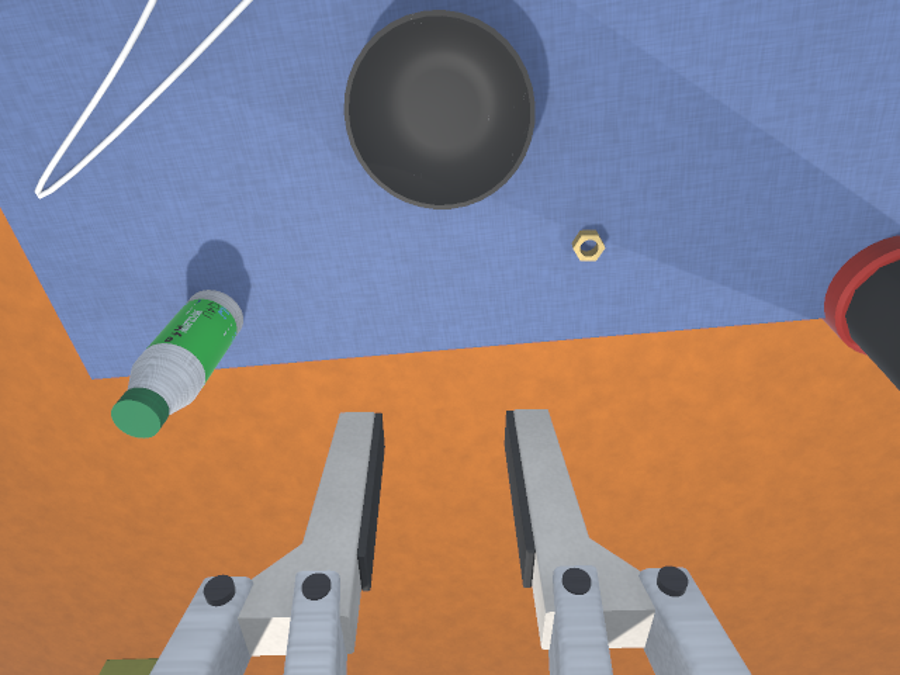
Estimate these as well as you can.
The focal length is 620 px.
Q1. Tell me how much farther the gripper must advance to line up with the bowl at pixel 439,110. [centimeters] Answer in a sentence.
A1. For the fingertips to be even with the bowl at pixel 439,110, the arm must advance 30.5 centimeters.

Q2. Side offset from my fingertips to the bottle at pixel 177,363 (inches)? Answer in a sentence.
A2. With respect to the gripper tips, the lateral displacement of the bottle at pixel 177,363 is 6.8 inches to the left.

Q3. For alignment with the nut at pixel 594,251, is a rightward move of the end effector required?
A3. Yes.

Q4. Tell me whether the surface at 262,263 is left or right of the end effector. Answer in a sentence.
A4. The side of the gripper that the surface at 262,263 is on is the left.

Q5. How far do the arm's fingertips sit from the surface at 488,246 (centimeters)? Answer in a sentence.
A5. The surface at 488,246 is located 32.1 centimeters from the end effector's fingertips.

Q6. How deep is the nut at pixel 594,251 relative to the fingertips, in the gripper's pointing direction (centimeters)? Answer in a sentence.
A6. In the pointing direction, the distance still to close between the jaws and the nut at pixel 594,251 is 29.4 centimeters.

